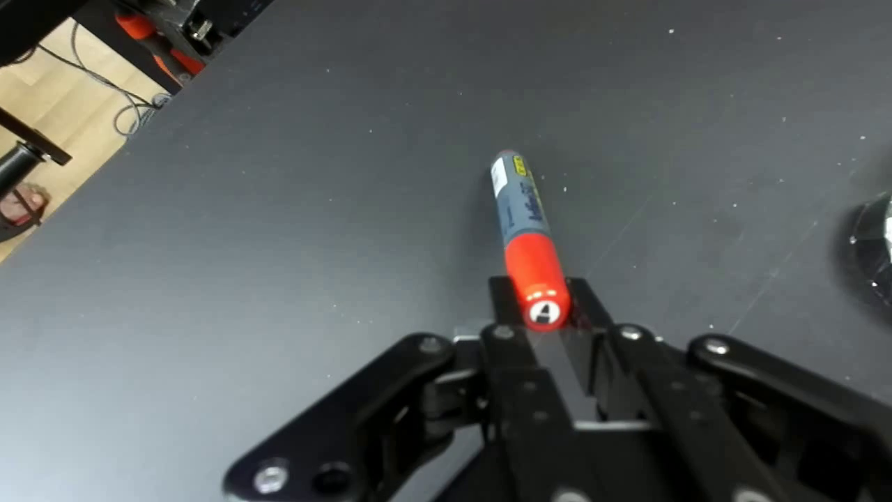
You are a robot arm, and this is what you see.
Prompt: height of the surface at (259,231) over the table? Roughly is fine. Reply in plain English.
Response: It's 0 centimetres up.

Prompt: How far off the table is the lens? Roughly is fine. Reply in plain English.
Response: It's 24 centimetres up.

